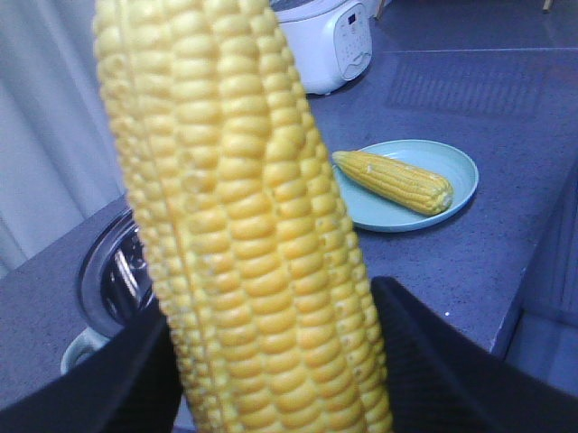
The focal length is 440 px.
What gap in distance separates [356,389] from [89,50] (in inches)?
29.99

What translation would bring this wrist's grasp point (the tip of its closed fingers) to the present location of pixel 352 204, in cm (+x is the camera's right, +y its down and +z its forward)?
(10.1, -2.3, 47.8)

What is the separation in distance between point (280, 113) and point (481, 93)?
77.0cm

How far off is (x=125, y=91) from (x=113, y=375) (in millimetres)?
51

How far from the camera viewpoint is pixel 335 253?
3.62 inches

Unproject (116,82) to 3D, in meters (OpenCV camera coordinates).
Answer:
(-0.031, -0.023, 0.086)

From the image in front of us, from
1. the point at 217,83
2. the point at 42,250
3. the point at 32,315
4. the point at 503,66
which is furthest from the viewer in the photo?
the point at 503,66

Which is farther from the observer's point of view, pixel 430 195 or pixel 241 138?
pixel 430 195

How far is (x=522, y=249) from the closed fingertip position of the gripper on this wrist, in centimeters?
43.1

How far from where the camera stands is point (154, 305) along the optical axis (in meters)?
0.100

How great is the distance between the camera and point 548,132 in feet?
2.034

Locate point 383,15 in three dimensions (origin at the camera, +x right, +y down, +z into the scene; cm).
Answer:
(29.2, -51.2, 123.5)

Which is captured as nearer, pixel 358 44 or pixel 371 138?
pixel 371 138

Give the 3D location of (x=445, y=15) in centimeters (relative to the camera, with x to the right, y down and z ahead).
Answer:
(41.9, -46.1, 111.3)

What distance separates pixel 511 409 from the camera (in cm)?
6.1

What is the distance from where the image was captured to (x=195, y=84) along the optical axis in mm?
81

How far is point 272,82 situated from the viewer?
8.7 centimetres

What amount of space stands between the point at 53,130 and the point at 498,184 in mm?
659

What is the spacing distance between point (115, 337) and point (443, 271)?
438 millimetres

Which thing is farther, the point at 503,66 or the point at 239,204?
the point at 503,66

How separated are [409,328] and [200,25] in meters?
0.070

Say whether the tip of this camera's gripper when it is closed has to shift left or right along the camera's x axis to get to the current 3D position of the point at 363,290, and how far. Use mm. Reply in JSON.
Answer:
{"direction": "right", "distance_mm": 19}

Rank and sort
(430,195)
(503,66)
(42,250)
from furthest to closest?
(503,66) > (42,250) > (430,195)

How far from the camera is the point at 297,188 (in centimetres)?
8.8

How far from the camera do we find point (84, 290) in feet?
1.296

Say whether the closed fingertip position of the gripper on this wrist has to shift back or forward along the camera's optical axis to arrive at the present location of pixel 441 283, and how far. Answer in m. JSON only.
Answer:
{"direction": "forward", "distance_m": 0.338}

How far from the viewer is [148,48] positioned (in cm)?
8.1
